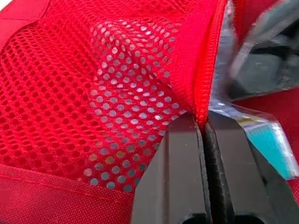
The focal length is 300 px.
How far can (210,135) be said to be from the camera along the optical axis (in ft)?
0.251

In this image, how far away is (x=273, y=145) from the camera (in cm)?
10.4

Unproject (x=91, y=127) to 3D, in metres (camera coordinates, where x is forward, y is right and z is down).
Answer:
(0.113, -0.021, 0.006)

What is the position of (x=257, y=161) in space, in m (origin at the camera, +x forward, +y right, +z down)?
(0.067, 0.024, 0.011)

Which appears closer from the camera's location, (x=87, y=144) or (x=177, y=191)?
(x=177, y=191)

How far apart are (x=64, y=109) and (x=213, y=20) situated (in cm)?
6.7

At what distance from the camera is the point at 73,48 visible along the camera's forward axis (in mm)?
146

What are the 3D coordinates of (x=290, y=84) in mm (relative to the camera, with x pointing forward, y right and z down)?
(107, 52, -10)

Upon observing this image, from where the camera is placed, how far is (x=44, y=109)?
12.2 cm

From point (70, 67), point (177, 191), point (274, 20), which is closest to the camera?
point (177, 191)

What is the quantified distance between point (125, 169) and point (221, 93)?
44mm

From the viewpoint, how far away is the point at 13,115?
0.122m

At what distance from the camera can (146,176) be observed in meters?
0.067

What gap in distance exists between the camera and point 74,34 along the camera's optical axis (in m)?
0.151

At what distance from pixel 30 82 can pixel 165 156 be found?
8.6 centimetres

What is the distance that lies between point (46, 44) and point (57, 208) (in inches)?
3.47

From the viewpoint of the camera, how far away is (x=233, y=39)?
122mm

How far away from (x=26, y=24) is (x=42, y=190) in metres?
0.102

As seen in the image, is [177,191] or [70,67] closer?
[177,191]

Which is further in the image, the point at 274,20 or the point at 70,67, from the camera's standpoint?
the point at 70,67

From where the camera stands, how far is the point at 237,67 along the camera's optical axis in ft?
0.347

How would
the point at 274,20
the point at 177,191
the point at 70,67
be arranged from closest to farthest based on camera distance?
the point at 177,191, the point at 274,20, the point at 70,67

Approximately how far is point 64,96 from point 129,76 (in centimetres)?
2.8
